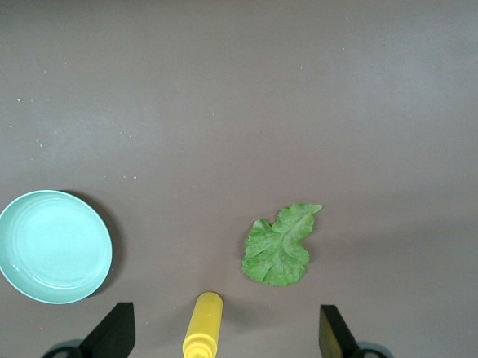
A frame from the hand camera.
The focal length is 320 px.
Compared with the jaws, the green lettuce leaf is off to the right.
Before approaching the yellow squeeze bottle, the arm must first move 54 mm left and 164 mm down.
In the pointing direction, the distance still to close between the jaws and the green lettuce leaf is 372 mm.
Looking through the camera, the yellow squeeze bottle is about 422 mm away.
